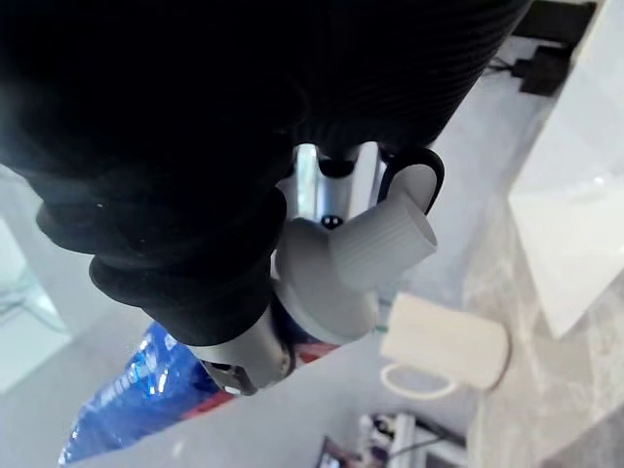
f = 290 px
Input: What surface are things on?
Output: They appear to be on a pale, smooth grey-white surface.
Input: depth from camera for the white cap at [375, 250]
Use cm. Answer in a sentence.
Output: The camera is 8 cm from the white cap at [375, 250].
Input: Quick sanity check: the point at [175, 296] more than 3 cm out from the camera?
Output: Yes
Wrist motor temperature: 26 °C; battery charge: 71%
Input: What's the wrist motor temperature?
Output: 26 °C
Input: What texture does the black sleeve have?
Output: Ribbed folds
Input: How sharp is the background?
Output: Blurry and out of focus
